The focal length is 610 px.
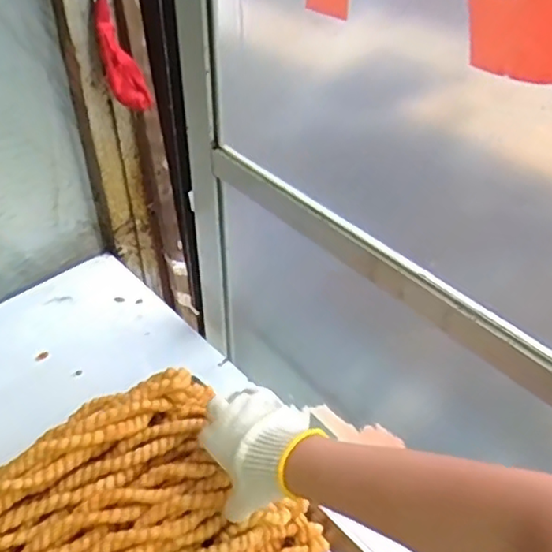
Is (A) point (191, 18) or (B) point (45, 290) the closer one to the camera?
(A) point (191, 18)

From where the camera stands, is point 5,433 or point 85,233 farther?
point 85,233

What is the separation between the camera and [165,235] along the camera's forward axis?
1.194 meters

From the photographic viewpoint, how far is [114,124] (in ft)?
3.379

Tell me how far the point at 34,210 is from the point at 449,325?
78.7cm

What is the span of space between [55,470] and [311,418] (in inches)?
16.12

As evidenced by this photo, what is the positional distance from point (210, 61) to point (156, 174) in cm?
43.2

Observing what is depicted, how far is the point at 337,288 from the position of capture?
0.910 m

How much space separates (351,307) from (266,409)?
0.354 metres

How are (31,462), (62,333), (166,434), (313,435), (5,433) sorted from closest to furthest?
1. (313,435)
2. (31,462)
3. (166,434)
4. (5,433)
5. (62,333)

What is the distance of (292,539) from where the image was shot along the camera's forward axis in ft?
2.192

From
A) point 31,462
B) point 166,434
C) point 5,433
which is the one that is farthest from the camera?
point 5,433

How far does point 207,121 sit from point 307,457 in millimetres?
447

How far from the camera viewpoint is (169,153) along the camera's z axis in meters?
1.097

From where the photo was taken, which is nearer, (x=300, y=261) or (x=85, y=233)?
(x=300, y=261)

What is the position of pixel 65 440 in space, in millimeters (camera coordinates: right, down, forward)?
(-205, 161, 600)

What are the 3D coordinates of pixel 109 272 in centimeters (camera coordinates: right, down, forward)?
(-30.3, -0.7, 111.2)

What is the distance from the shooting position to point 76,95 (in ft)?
3.296

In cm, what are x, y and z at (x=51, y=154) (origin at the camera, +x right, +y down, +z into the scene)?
(-38.6, -21.0, 104.9)

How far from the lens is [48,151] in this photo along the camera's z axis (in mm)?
1043

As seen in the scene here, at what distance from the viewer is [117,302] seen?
1062mm

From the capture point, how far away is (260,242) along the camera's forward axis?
2.934ft

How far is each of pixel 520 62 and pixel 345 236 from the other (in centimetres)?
26.7
